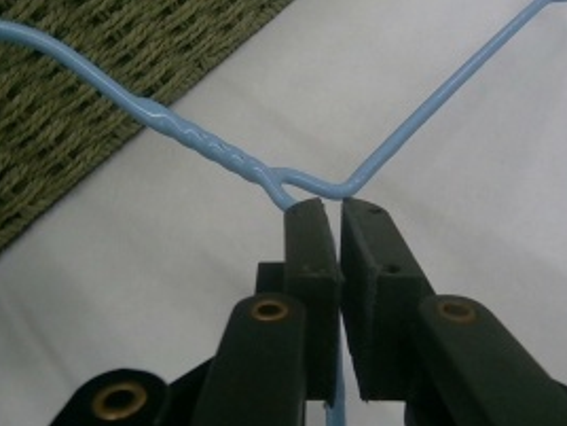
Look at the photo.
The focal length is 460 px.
depth of the spot at (132, 289) = 0.190 m
the spot at (53, 374) depth = 0.180 m
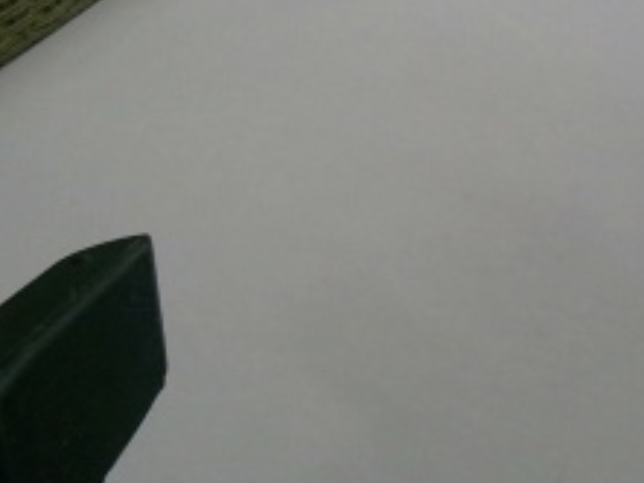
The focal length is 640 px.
depth of the spot at (330, 129) = 0.325 m
the spot at (65, 129) depth = 0.373 m
